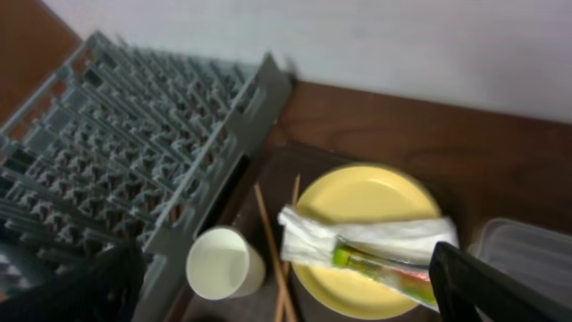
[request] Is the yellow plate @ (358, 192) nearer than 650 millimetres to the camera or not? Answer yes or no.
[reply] Yes
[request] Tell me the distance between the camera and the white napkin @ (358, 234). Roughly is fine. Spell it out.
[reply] Three hundred forty-five millimetres
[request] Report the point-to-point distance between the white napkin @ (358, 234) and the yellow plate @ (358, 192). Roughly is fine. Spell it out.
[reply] Sixty-eight millimetres
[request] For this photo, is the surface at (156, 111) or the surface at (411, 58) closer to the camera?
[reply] The surface at (411, 58)
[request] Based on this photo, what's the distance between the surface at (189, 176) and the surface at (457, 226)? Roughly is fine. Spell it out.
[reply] Three hundred thirty-five millimetres
